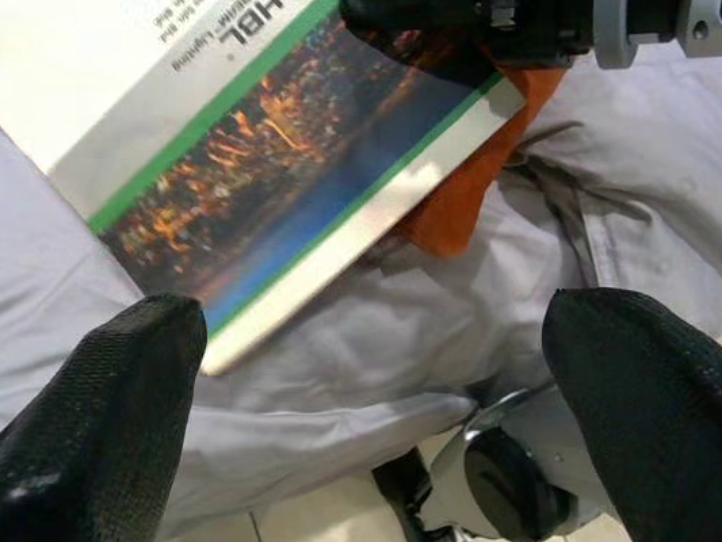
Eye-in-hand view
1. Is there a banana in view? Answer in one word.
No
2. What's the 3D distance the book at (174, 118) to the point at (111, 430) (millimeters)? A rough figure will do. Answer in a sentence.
That's roughly 231 millimeters.
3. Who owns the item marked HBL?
Can't tell from the photo.
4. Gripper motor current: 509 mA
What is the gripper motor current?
The gripper motor current is 509 mA.
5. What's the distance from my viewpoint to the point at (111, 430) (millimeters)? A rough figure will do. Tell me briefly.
62 millimeters or so.
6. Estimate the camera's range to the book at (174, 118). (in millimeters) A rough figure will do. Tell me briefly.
Around 264 millimeters.
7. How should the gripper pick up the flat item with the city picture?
Grip it gently by an edge.
